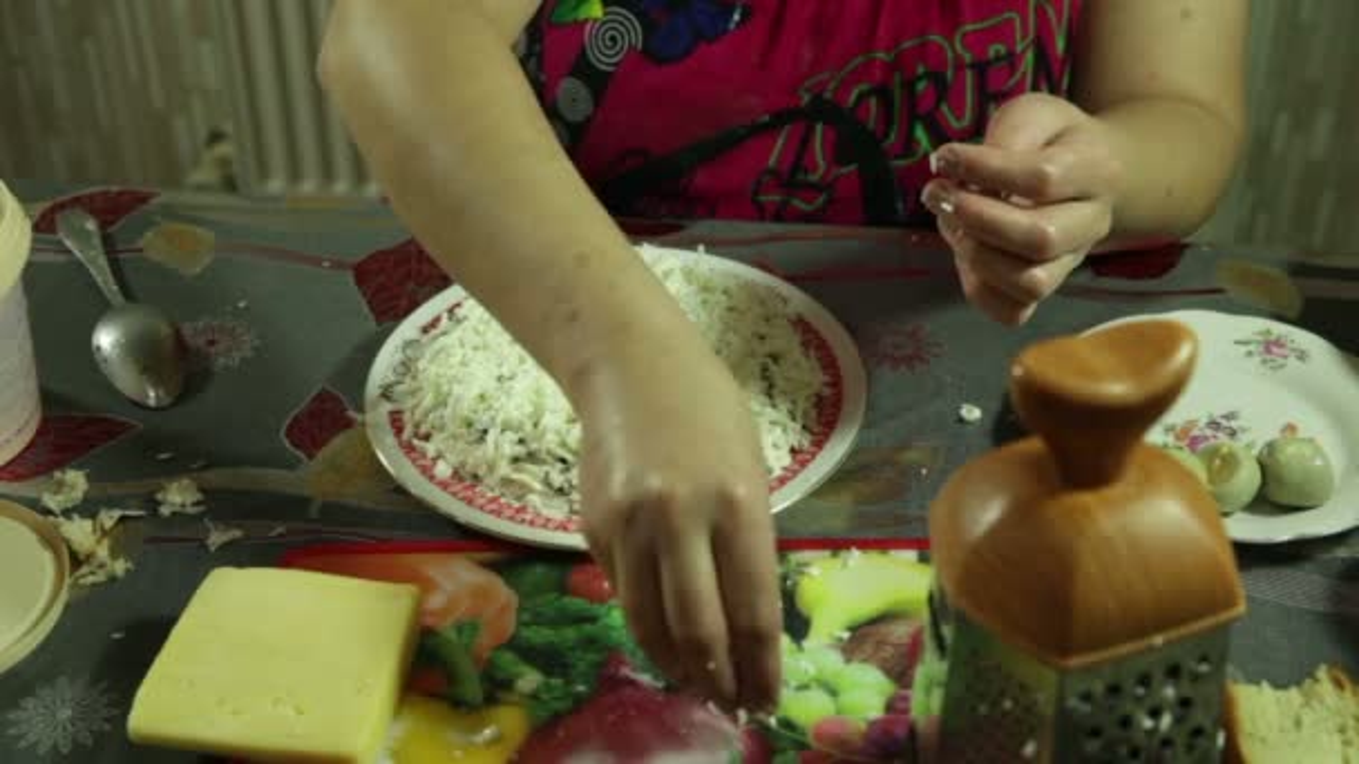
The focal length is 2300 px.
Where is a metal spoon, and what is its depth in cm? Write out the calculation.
Pixel: (126, 327)
Endpoints: (68, 211), (168, 405)
Span in pixels = √((168 − 68)² + (405 − 211)²) = 218 px
True span ≈ 11.2 cm
Depth = focal length × true span / span in pixels = 2300 × 11.2 / 218 = 118.2 cm
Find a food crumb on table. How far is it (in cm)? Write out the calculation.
Pixel: (97, 546)
Endpoints: (94, 584), (99, 510)
Span in pixels = √((99 − 94)² + (584 − 510)²) = 74 px
True span ≈ 3.4 cm
Depth = focal length × true span / span in pixels = 2300 × 3.4 / 74 = 105.7 cm
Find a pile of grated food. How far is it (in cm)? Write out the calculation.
Pixel: (537, 418)
Endpoints: (407, 423), (805, 351)
Span in pixels = √((805 − 407)² + (423 − 351)²) = 404 px
True span ≈ 19.8 cm
Depth = focal length × true span / span in pixels = 2300 × 19.8 / 404 = 112.7 cm
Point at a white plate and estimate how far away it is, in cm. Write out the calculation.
Pixel: (566, 530)
Endpoints: (378, 454), (866, 387)
Span in pixels = √((866 − 378)² + (454 − 387)²) = 493 px
True span ≈ 23.5 cm
Depth = focal length × true span / span in pixels = 2300 × 23.5 / 493 = 109.6 cm
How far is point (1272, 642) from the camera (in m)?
1.01
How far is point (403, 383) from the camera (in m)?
1.15
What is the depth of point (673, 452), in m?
0.87
